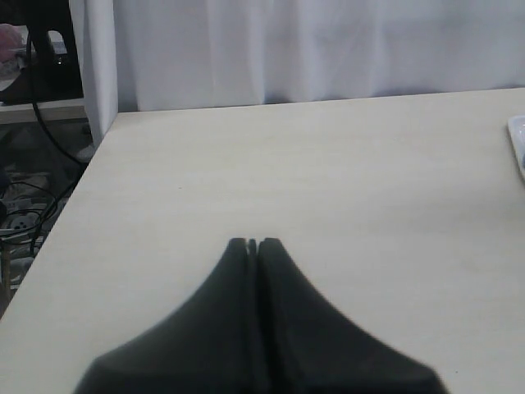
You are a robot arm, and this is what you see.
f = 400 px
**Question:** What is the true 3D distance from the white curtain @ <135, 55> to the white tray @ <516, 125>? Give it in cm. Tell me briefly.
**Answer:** Estimated: 56.6 centimeters.

